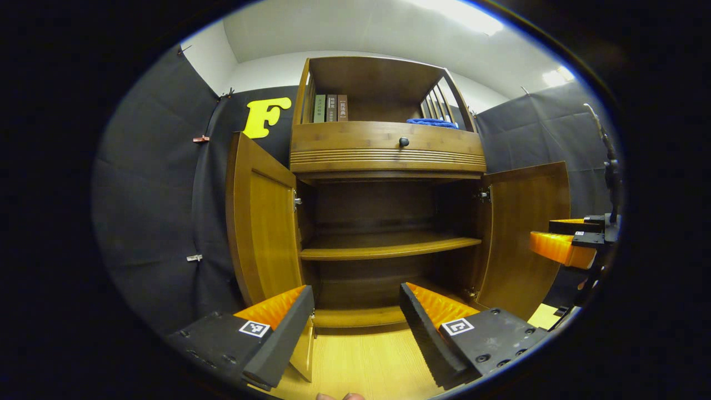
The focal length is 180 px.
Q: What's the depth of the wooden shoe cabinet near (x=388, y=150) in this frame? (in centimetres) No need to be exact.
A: ~40 centimetres
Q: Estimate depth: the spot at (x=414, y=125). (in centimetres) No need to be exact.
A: ~40 centimetres
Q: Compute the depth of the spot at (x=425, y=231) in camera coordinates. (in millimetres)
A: ~667 millimetres
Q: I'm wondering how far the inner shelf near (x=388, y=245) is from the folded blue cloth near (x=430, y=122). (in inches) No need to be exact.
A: ~18 inches
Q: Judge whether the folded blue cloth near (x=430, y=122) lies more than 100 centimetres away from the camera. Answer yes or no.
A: no
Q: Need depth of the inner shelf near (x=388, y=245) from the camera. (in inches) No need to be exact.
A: ~19 inches
